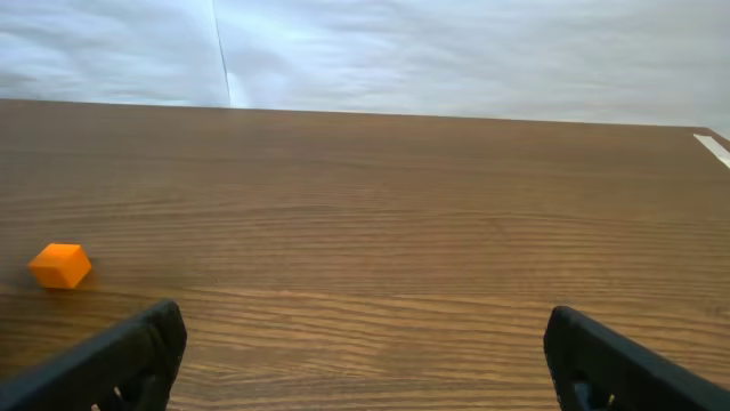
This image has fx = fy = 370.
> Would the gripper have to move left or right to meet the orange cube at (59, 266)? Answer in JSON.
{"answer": "left"}
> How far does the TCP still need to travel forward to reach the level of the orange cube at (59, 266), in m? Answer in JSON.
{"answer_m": 0.165}
